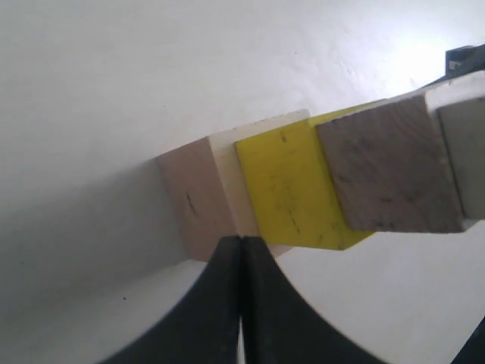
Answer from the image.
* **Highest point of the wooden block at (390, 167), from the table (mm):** 191
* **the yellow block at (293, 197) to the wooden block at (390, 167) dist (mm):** 54
